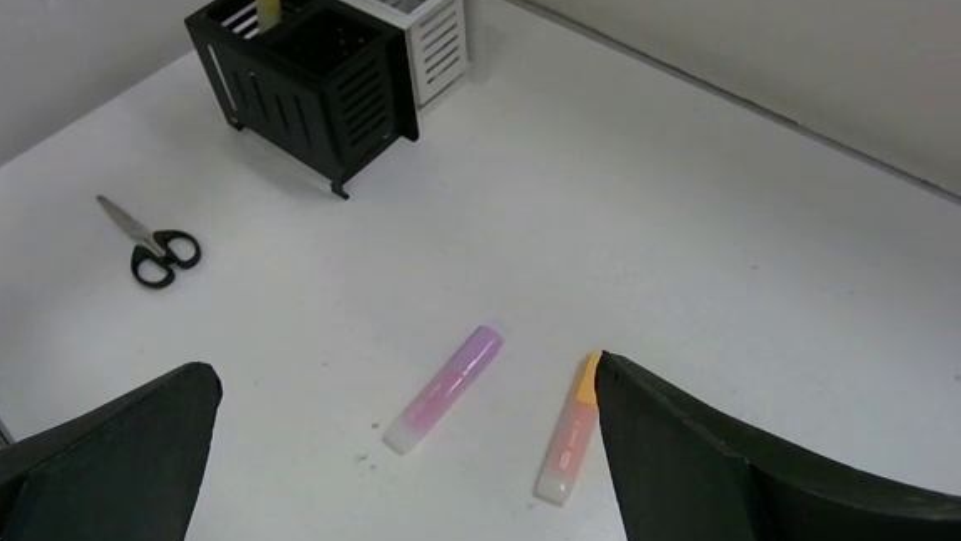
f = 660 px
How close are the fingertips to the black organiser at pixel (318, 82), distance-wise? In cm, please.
44.6 cm
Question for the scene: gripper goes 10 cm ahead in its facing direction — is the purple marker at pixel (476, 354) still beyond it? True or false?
True
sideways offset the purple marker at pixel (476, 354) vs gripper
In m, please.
0.044 m right
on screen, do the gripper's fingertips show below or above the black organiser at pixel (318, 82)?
Below
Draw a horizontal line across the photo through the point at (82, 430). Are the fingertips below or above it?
Above
